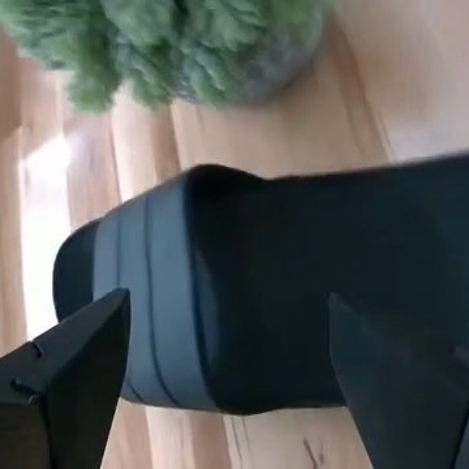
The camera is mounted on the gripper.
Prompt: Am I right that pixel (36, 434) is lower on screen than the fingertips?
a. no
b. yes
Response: b

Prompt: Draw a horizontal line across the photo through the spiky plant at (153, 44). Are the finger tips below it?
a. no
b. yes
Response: b

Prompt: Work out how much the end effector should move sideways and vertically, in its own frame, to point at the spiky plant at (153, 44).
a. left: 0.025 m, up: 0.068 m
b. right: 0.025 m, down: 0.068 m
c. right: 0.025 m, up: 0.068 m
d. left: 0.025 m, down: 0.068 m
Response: a

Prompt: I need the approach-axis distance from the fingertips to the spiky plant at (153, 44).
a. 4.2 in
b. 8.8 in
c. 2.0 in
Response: c

